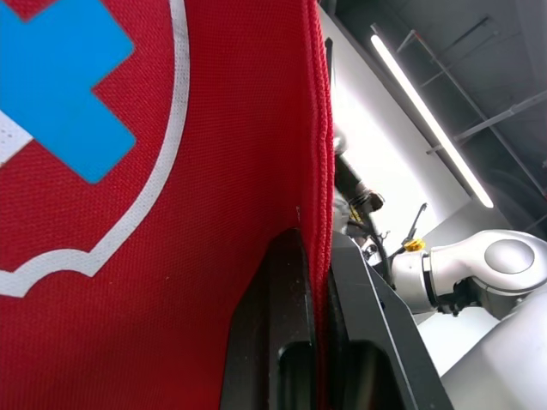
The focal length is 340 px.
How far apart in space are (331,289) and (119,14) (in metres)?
0.093

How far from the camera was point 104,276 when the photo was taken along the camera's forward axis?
9.3 centimetres

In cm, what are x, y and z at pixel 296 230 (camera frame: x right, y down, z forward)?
(0.6, 0.6, 8.4)

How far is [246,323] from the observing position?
6.3cm

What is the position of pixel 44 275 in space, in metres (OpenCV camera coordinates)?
(-0.060, 0.019, 0.088)

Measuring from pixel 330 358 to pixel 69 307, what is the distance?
2.80 inches

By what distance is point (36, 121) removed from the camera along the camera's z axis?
0.088m

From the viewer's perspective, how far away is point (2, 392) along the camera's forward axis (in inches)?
3.42

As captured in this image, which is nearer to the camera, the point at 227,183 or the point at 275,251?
the point at 275,251

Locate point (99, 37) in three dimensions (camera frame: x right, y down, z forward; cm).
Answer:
(-4.8, -4.6, 9.3)

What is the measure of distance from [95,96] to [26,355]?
72 mm

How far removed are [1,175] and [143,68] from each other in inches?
1.82

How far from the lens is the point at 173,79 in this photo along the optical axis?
0.326ft

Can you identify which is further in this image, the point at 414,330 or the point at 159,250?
the point at 159,250

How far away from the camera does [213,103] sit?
0.334 ft

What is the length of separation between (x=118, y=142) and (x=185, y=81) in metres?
0.027

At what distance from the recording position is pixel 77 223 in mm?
89

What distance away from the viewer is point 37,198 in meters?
0.086

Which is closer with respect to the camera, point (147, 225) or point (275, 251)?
point (275, 251)

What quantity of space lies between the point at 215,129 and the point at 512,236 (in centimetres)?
34.1

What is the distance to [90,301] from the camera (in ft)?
0.303
